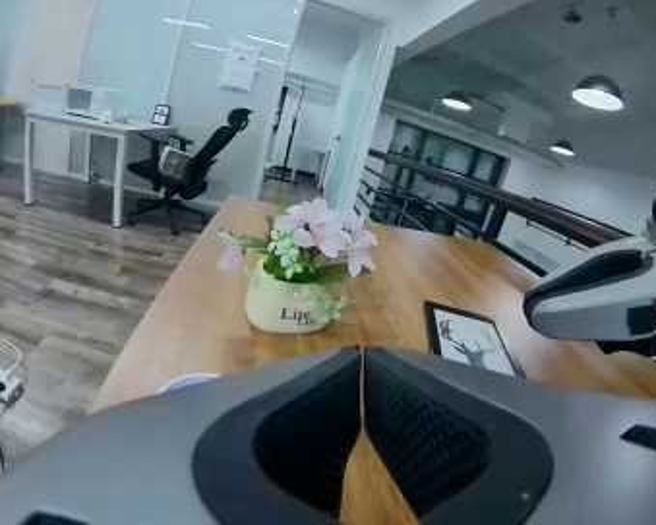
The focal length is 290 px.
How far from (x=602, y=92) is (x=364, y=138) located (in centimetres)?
249.8

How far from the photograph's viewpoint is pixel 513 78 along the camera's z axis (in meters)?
3.793

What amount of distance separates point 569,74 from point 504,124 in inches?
63.46

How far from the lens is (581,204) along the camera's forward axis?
4.035 m

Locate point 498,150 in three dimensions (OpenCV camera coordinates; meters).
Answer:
(3.269, -2.079, 4.749)

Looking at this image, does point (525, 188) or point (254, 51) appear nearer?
point (254, 51)

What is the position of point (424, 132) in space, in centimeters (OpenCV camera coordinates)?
(182.7, -243.4, 496.0)

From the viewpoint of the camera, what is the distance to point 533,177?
4.859 metres

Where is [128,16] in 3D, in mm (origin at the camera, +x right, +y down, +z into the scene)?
(-2145, -2382, 2051)

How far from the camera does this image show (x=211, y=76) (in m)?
2.493

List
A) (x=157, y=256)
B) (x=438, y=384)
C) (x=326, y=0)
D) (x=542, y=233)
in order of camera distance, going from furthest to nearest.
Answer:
(x=542, y=233)
(x=326, y=0)
(x=157, y=256)
(x=438, y=384)

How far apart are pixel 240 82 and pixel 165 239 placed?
172.8 centimetres

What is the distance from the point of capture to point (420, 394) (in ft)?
0.271

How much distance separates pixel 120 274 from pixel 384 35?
10.524ft

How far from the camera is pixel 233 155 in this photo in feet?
9.420

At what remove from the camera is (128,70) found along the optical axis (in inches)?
90.99

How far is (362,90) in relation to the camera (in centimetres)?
294.7

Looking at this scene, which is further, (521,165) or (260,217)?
(521,165)

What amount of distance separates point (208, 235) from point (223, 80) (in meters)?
2.720

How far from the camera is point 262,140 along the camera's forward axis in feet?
9.373

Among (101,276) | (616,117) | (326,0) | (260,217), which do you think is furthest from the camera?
(616,117)

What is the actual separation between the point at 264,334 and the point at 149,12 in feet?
11.583
